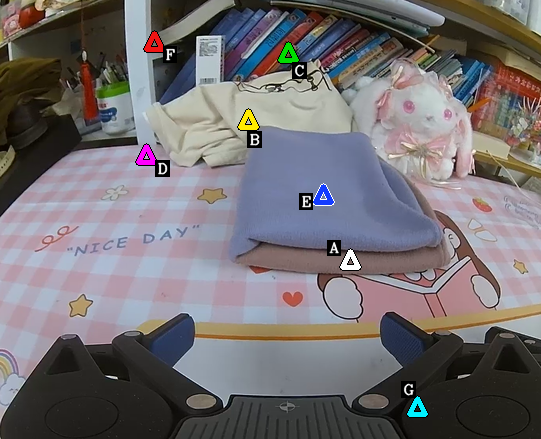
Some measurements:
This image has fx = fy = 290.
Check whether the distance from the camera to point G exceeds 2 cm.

yep

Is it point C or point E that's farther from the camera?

point C

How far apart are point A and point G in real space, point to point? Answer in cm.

20.1 cm

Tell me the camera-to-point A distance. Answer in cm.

24.5 cm

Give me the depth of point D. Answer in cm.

45.7 cm

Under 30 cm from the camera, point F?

nope

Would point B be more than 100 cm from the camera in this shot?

nope

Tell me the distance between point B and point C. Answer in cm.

15.5 cm

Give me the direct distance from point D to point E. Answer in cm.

32.8 cm

